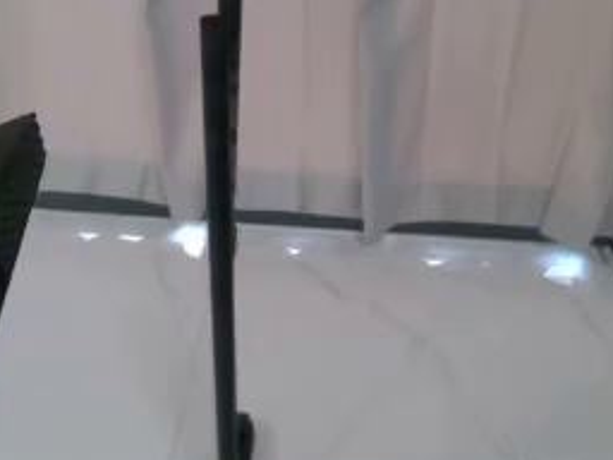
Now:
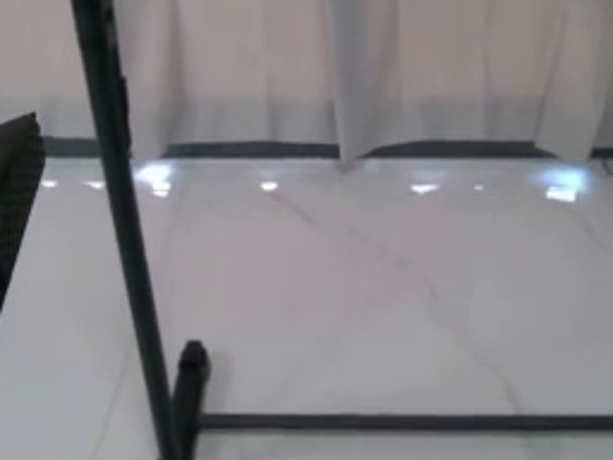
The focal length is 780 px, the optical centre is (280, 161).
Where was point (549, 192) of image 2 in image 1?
[548, 273]
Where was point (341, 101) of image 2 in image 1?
[368, 180]
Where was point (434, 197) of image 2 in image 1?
[448, 274]
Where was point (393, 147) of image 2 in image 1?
[412, 224]
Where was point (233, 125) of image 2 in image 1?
[266, 194]
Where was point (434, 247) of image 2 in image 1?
[449, 328]
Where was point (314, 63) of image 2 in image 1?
[346, 145]
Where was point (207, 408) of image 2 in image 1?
out of view
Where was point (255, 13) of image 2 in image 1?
[295, 96]
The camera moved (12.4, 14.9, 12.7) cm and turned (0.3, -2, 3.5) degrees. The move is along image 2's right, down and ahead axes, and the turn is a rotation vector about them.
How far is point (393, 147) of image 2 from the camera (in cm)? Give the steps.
In image 1: (412, 224)
Lens distortion: small
With the camera's turn undone = (412, 224) rotated by (-0.3, 2, -3.5) degrees = (444, 219)
Disparity in y = 219 - 147 = 72 px
Pixels from centre = 219 - 161 = 58 px
Depth = (focal length * move down - pixels from centre * move ahead) / disparity = (780 * 14.9 - 58 * 12.7) / 72 = (11622 - 736.6) / 72 = 10885.4 / 72 = 151.2 cm
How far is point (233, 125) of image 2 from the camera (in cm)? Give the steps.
In image 1: (266, 194)
Lens distortion: small
With the camera's turn undone = (266, 194) rotated by (-0.3, 2, -3.5) degrees = (295, 198)
Disparity in y = 198 - 125 = 73 px
Pixels from centre = 198 - 161 = 37 px
Depth = (focal length * move down - pixels from centre * move ahead) / disparity = (780 * 14.9 - 37 * 12.7) / 73 = (11622 - 469.9) / 73 = 11152.1 / 73 = 152.8 cm
